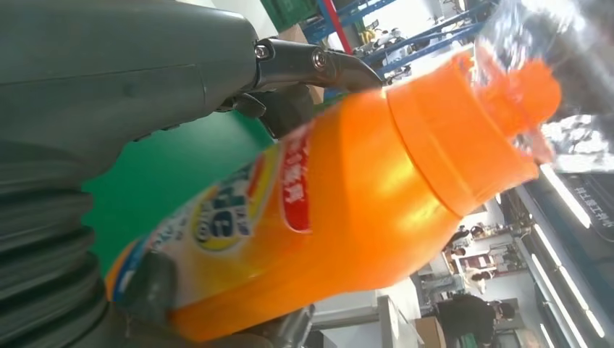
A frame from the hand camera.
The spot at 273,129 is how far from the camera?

Its depth is about 34.9 in.

